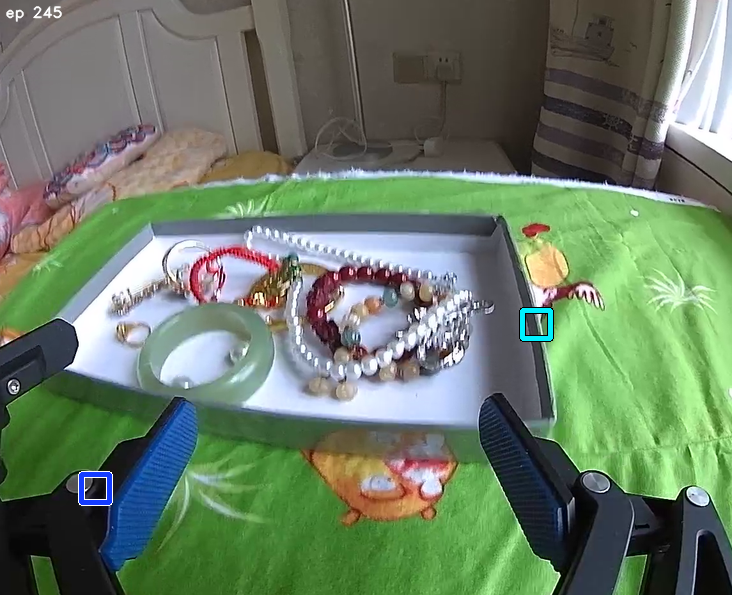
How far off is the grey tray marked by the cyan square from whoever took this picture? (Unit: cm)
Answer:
17.4cm.
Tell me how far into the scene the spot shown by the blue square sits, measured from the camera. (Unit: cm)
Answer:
5.9cm.
